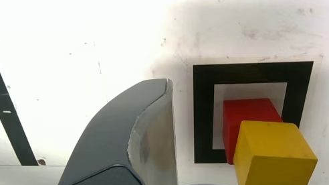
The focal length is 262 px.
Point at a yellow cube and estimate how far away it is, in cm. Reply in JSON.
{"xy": [275, 156], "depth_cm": 16.2}
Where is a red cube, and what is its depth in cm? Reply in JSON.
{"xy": [248, 112], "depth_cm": 21.1}
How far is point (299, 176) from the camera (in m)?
0.17
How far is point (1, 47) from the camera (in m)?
0.22
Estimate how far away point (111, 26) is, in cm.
20.5
